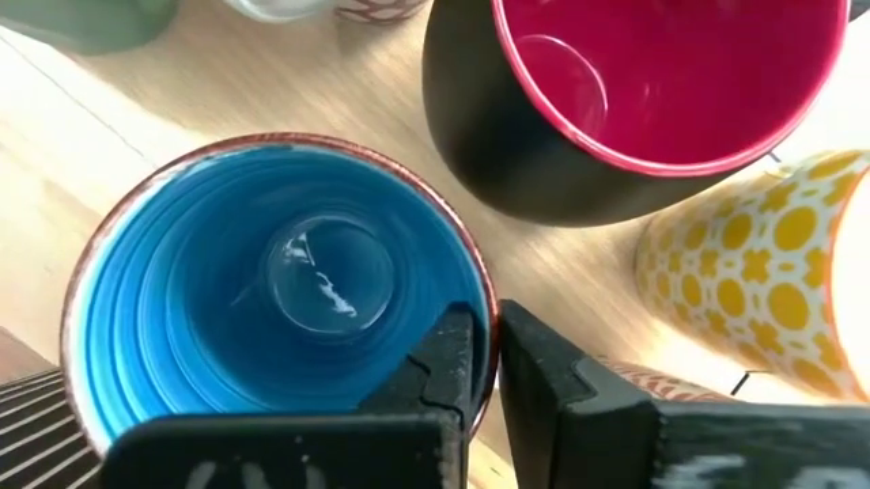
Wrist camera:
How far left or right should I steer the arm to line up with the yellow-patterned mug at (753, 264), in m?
0.079 m to the right
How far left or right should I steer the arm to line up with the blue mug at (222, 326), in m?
0.074 m to the left
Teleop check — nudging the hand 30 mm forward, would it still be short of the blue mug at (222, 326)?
Nope
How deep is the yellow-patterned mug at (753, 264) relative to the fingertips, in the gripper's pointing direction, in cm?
2.1 cm
